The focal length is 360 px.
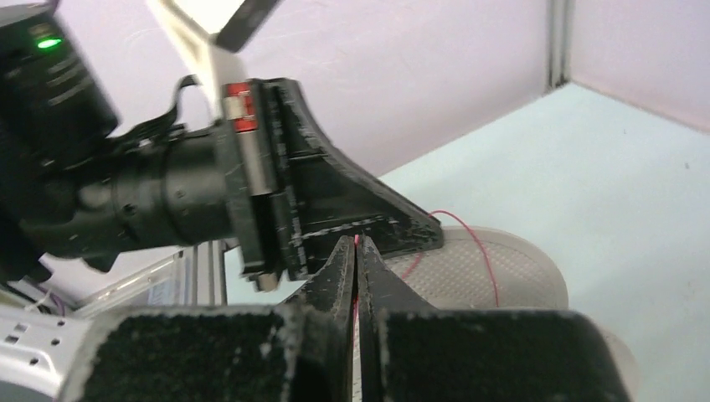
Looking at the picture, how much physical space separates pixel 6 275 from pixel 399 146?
0.59 m

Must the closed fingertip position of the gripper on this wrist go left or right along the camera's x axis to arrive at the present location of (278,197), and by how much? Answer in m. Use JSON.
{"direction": "left", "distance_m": 0.037}

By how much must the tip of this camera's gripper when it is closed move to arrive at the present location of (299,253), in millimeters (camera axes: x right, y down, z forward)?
(-29, 8, 30)

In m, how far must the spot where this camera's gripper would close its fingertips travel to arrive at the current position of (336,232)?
0.04

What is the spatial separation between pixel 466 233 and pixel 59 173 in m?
0.20

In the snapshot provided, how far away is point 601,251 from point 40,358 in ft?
1.85

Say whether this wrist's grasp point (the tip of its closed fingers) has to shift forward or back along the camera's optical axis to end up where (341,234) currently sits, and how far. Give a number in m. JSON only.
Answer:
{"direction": "forward", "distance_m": 0.038}

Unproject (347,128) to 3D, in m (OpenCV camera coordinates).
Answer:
(-0.019, -0.131, 0.637)

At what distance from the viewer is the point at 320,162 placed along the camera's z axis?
0.18 metres

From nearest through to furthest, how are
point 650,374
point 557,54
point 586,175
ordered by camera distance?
point 650,374
point 586,175
point 557,54

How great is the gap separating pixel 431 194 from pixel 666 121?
1.166 ft

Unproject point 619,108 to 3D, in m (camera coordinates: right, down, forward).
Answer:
(0.420, -0.151, 0.572)

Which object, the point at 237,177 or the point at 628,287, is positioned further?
the point at 628,287

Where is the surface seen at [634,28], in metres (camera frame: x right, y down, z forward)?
(0.414, -0.261, 0.534)

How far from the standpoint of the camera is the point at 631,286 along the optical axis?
0.37m

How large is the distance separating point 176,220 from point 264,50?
423 mm

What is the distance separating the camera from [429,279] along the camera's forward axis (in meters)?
0.21

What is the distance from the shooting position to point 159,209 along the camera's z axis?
0.17 m

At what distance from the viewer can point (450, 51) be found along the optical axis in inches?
24.38

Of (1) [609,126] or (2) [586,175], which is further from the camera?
(1) [609,126]

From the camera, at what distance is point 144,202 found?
16.7 centimetres

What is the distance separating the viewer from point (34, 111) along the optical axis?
13.8 centimetres

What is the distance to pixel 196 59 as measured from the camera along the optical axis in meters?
0.15

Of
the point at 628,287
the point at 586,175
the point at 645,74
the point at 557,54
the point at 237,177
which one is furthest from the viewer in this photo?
the point at 557,54

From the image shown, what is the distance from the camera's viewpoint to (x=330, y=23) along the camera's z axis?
53.3cm

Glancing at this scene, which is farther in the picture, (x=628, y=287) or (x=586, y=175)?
(x=586, y=175)

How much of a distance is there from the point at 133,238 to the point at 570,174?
1.741ft
